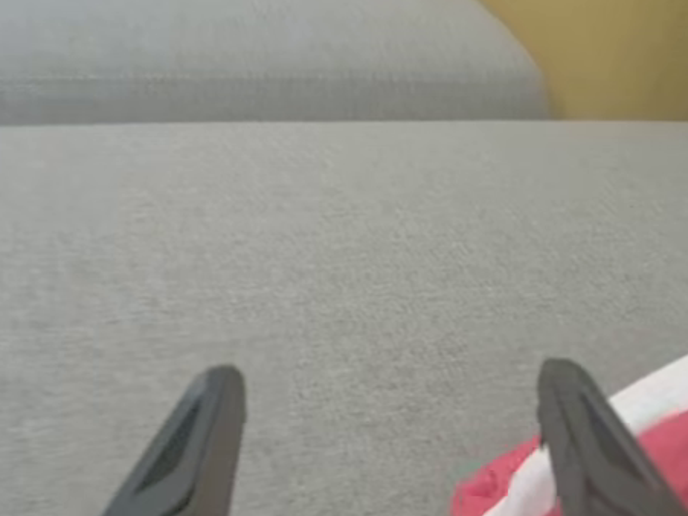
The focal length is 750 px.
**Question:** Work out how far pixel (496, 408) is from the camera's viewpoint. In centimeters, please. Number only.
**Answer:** 24.4

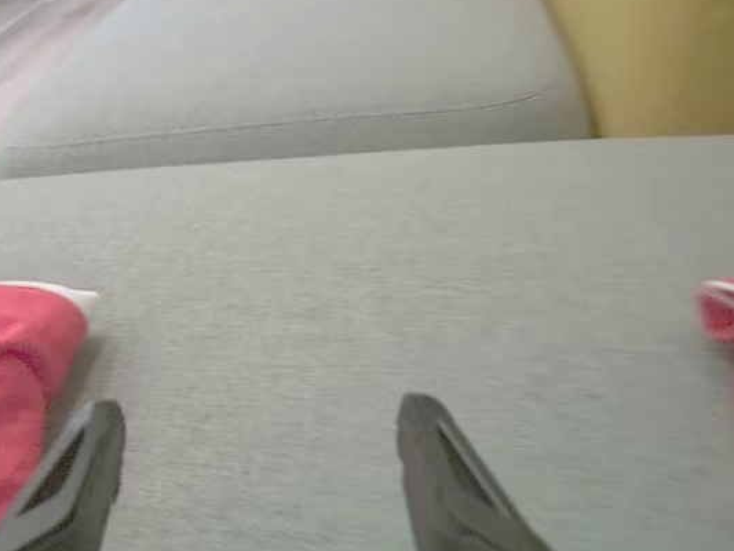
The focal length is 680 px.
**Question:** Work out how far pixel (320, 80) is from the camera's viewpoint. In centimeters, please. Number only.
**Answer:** 61.0

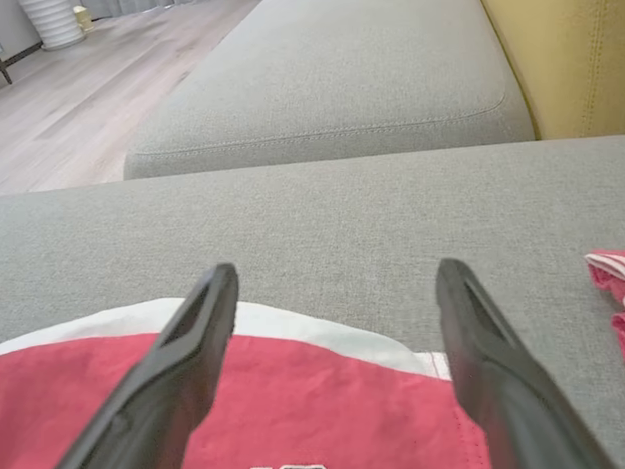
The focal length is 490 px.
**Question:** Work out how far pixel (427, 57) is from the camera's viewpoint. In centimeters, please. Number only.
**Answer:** 68.2

